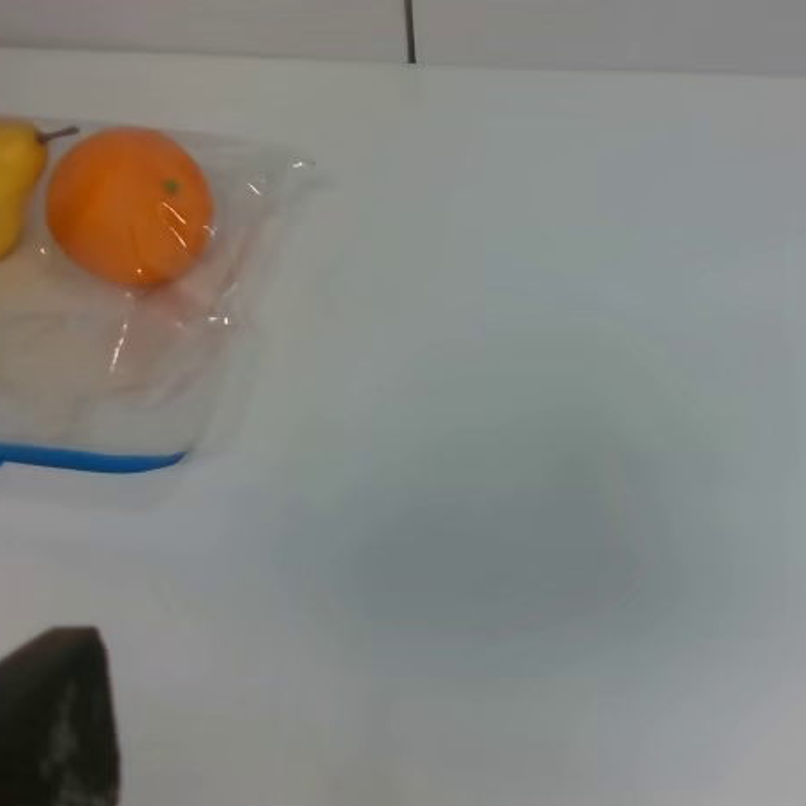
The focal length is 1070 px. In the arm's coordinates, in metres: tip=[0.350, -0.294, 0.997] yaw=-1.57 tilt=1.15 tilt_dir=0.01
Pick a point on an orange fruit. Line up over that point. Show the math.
Orange fruit: pixel (129, 207)
Where the gripper would land: below the picture
Error right in the picture ≈ -0.159 m
Error up in the picture ≈ 0.352 m
Picture right, in the arm's axes = (cos(yaw), sin(yaw)) = (cos(-1.57), sin(-1.57)) = (0.001, -1.000)
Picture up, in the arm's axes = (-sin(yaw), cos(yaw)) = (1.000, 0.001)
Move = error right * picture right + error up * picture up = -0.159 * (0.001, -1.000) + 0.352 * (1.000, 0.001) = (0.352, 0.159) m
Goal = tip + move = (0.350, -0.294) + (0.352, 0.159) = (0.702, -0.135) m
Length of the move = sqrt(0.352^2 + 0.159^2) = 0.386 m
Lined up before moving (within 0.02 m)? 0.386 >= 0.02, so no
